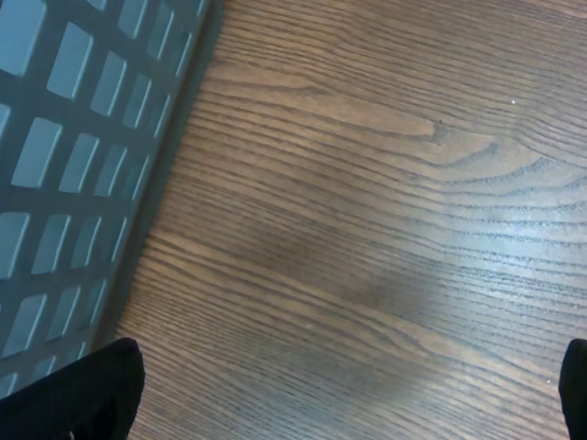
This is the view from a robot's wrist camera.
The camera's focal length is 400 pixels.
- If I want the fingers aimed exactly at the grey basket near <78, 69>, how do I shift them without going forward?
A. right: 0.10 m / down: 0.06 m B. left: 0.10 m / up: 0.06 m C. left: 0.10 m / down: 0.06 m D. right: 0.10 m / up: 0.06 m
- B
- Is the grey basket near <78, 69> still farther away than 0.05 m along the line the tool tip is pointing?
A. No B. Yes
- B
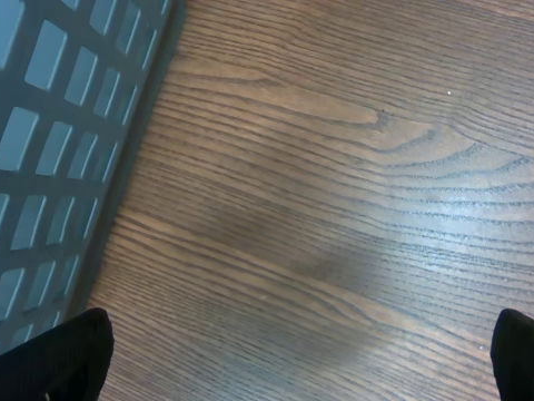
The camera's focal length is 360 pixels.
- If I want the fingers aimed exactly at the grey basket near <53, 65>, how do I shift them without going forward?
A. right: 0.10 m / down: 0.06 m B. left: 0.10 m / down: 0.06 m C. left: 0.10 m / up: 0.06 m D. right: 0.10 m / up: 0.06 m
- C
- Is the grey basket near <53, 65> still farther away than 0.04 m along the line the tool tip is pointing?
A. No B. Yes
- B
